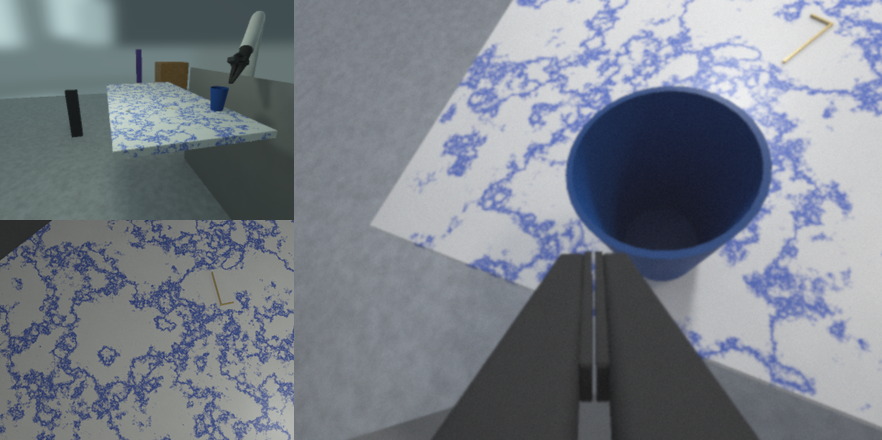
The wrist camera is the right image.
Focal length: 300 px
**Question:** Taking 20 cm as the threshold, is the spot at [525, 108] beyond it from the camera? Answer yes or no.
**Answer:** yes

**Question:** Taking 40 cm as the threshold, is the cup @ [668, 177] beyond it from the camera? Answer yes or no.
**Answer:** no

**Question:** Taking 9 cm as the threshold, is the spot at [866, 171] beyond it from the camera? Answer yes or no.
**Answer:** yes

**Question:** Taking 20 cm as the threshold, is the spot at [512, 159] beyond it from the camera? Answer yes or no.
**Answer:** yes

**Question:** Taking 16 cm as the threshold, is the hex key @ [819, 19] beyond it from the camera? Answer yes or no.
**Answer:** yes

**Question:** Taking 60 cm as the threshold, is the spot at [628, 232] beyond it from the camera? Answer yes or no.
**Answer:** no

